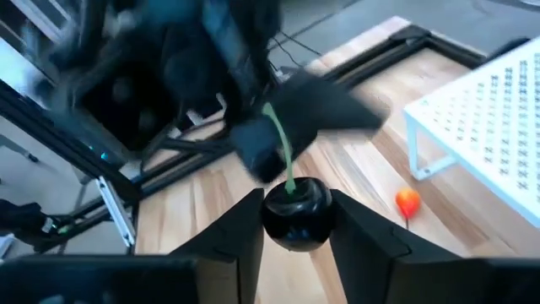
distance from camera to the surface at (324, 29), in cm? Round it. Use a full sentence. In this image, the depth of the surface at (324, 29) is roughly 258 cm.
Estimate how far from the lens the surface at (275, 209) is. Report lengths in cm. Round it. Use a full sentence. The camera is separated from the surface at (275, 209) by 9 cm.
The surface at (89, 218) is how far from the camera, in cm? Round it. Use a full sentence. In this image, the depth of the surface at (89, 218) is roughly 65 cm.
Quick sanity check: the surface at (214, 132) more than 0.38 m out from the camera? yes
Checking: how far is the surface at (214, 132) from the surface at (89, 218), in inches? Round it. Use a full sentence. distance from the surface at (214, 132) to the surface at (89, 218) is roughly 14 in
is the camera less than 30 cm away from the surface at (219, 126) no
